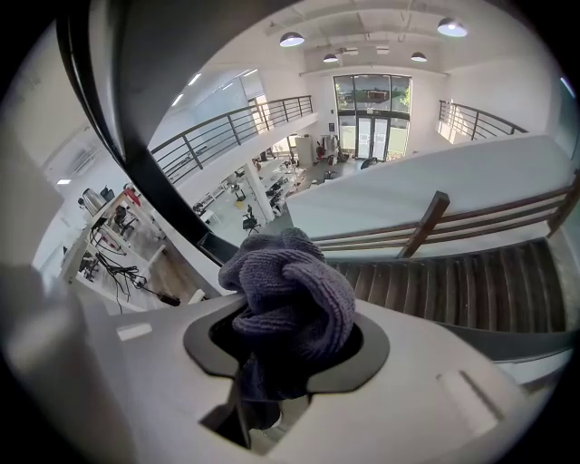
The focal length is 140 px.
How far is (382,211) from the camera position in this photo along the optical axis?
1.32 metres

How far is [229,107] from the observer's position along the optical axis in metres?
3.51

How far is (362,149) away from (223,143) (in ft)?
18.45

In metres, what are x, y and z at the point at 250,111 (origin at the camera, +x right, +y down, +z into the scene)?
(-1.002, -3.141, 2.930)

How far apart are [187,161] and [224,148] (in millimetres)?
855

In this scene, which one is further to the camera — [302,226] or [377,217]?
[302,226]

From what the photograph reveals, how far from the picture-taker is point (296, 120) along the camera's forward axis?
12.667 ft

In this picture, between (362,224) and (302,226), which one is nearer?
(362,224)

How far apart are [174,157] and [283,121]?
3.36 m

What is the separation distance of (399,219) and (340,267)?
116.4 cm

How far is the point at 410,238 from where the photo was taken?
1.26 meters

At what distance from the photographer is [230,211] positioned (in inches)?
220.61

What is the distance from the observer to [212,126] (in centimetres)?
231.5

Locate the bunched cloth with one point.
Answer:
(290,290)

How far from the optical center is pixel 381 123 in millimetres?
3987

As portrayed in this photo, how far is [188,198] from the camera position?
2.09m

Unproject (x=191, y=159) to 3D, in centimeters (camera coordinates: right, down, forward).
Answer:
(-177.6, -126.7, 206.7)

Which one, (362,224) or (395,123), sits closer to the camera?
(362,224)
